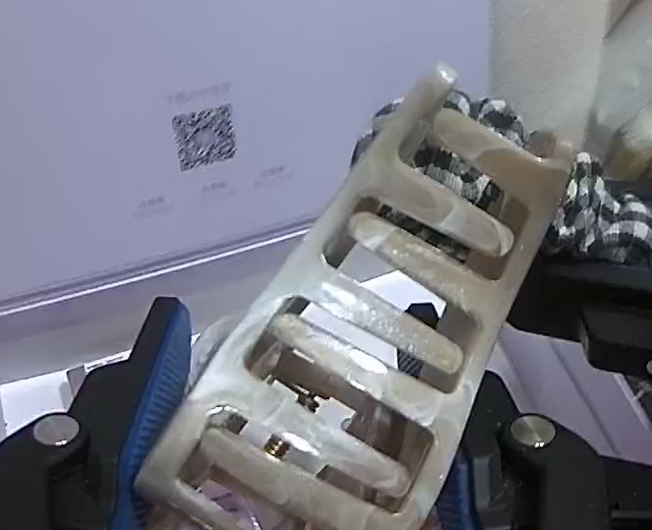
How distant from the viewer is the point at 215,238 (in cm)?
21.0

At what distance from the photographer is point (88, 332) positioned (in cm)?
22.1

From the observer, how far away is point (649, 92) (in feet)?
0.80

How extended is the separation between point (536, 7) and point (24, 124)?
7.52 inches

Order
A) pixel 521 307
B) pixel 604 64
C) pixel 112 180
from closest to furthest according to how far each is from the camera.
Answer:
pixel 521 307 < pixel 112 180 < pixel 604 64

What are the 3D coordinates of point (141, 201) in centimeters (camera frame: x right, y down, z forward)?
(-6.0, -2.0, 19.1)

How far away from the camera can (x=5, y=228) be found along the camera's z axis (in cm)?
17.7

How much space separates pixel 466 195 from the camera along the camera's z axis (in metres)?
0.09

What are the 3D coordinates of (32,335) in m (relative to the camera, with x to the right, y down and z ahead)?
(-0.109, 0.030, 0.208)

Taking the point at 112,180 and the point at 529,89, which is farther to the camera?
the point at 529,89

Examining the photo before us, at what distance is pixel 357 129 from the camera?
20.9 centimetres

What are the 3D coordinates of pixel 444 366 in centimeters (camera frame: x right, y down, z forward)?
(1.7, 1.5, 8.4)

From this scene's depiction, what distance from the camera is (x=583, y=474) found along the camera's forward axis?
0.244ft

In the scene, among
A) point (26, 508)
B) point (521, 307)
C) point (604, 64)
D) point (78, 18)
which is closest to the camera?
point (26, 508)

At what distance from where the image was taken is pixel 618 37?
0.866 feet

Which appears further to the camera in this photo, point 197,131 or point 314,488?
point 197,131

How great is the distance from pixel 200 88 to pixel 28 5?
2.33 inches

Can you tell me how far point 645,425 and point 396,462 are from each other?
0.16m

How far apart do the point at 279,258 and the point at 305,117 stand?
0.189 feet

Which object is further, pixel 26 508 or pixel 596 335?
pixel 596 335

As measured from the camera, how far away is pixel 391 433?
81mm

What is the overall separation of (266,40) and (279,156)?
0.04 metres

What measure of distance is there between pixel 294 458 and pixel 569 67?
0.715 feet
